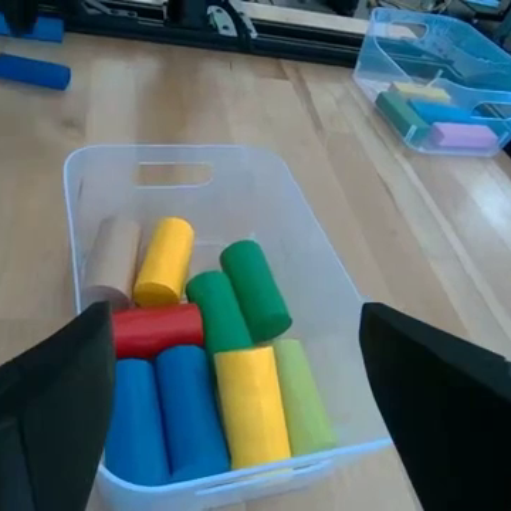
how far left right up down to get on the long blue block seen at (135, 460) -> Left 38 mm and down 105 mm
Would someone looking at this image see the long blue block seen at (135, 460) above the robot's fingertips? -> No
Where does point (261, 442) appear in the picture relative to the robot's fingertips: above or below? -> Below
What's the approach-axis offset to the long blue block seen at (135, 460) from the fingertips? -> 65 mm
